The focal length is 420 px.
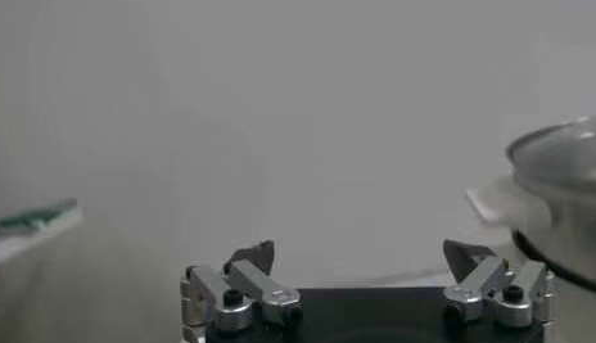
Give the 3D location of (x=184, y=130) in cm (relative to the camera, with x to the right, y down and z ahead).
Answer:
(-16.3, -6.0, 62.6)

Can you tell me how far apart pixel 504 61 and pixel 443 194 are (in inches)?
8.17

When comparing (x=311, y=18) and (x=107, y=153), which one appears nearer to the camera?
(x=311, y=18)

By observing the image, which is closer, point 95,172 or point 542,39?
point 542,39

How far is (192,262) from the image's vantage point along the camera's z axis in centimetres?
66.9

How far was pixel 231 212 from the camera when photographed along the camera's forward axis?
64.5 centimetres

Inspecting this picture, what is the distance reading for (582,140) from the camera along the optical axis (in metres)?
0.385

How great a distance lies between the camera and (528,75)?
1.827ft

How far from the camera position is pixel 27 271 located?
2.291ft

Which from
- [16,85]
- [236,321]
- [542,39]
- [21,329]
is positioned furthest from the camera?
[21,329]

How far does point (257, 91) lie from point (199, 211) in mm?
199

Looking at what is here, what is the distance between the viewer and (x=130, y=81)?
24.37 inches

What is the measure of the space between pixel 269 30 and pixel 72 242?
439 mm

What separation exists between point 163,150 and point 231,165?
10.2cm

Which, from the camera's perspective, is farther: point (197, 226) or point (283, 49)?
point (197, 226)

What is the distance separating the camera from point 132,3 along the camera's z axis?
594 mm

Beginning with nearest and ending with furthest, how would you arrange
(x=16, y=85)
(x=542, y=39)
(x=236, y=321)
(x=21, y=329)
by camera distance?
(x=236, y=321)
(x=542, y=39)
(x=16, y=85)
(x=21, y=329)

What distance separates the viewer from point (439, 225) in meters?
0.616

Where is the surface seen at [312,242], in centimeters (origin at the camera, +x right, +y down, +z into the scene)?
(2.4, 10.5, 64.2)

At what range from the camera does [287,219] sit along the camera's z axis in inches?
25.13

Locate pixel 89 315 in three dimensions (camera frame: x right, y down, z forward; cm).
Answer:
(-32.5, 22.4, 70.4)

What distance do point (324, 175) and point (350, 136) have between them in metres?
0.068

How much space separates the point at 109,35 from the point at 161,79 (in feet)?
0.303
